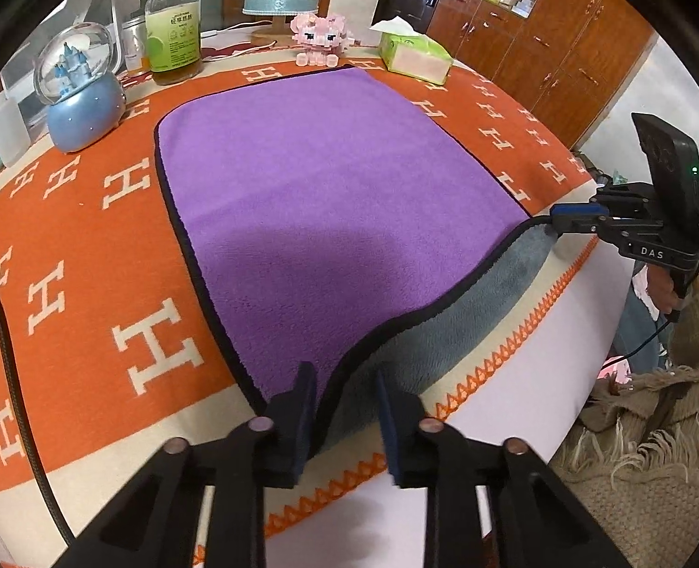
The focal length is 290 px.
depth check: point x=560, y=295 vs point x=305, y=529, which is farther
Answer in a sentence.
Of point x=560, y=295 and point x=305, y=529, the one with the larger depth is point x=560, y=295.
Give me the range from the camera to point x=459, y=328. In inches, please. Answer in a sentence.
Looking through the camera, point x=459, y=328 is about 6 inches away.
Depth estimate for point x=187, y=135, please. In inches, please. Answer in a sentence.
In camera coordinates, point x=187, y=135 has a depth of 8 inches.
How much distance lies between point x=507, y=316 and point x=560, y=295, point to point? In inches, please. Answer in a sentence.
A straight line from point x=507, y=316 to point x=560, y=295 would be 3 inches long.
